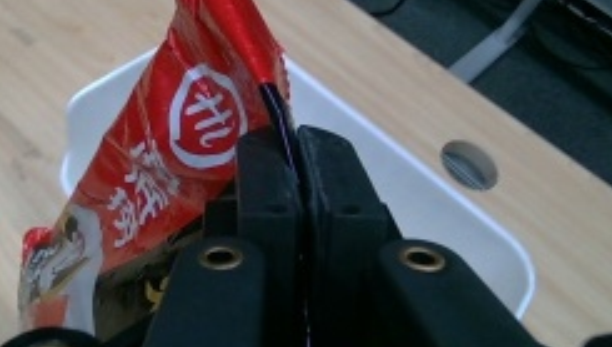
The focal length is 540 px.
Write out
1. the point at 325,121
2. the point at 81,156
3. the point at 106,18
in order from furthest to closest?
1. the point at 106,18
2. the point at 325,121
3. the point at 81,156

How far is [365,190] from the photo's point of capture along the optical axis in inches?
3.36

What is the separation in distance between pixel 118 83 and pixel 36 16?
7.18 inches

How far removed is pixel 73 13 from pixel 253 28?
37.4cm

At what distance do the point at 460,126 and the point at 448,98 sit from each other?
0.03 m

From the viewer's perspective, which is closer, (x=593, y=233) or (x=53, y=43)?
(x=53, y=43)

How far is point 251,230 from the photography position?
0.254ft

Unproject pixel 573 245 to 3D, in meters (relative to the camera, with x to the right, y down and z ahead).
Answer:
(0.202, 0.055, 0.443)

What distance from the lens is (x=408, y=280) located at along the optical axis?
0.07 m

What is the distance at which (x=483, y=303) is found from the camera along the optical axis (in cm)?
6.5

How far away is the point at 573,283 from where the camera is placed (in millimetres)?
421

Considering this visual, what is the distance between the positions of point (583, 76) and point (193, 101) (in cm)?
188.5

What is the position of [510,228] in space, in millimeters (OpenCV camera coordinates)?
(153, 41, 433)

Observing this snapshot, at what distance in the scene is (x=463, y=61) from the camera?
158.6cm

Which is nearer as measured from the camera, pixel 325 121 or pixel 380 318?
pixel 380 318

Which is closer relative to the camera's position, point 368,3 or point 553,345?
point 553,345

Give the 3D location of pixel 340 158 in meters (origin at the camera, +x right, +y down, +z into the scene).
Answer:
(0.006, -0.003, 0.096)

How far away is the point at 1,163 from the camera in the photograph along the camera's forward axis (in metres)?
0.33

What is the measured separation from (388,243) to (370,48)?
0.45 meters

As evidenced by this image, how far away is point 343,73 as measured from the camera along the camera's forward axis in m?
0.48

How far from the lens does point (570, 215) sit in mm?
460

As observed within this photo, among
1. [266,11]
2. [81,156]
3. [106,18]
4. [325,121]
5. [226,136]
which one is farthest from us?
[266,11]
